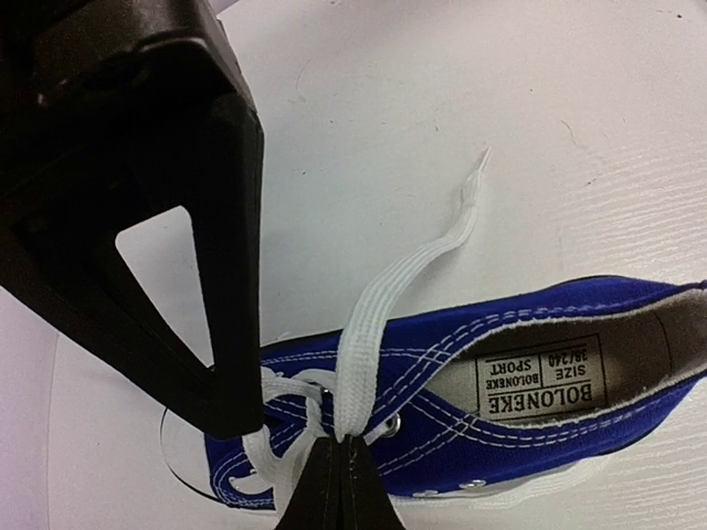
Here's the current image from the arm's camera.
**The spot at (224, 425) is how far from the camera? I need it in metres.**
0.085 m.

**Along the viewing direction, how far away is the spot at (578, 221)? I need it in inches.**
5.8 in.

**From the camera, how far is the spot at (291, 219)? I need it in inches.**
9.2 in.

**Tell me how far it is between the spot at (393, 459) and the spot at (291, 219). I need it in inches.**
6.5 in.

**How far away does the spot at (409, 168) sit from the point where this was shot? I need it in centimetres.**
20.2 cm.

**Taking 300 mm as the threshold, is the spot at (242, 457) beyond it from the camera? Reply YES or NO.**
NO.

